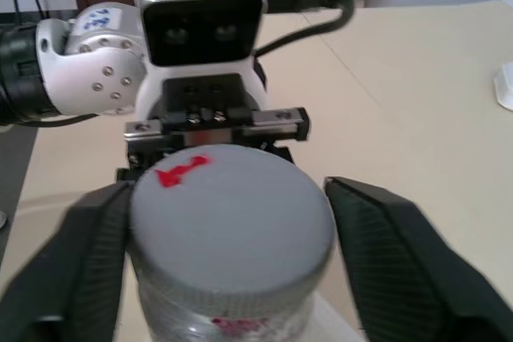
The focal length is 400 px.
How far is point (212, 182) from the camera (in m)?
0.101
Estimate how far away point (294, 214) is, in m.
0.093
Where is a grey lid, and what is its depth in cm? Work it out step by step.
Location: (234, 232)
Opposite edges: (133, 231), (334, 231)
Apparent size = 334 − 133 = 201 px
True size ≈ 4.6 cm
Depth = focal length × true size / apparent size = 400 × 4.6 / 201 = 9.2 cm
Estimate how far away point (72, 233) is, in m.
0.075
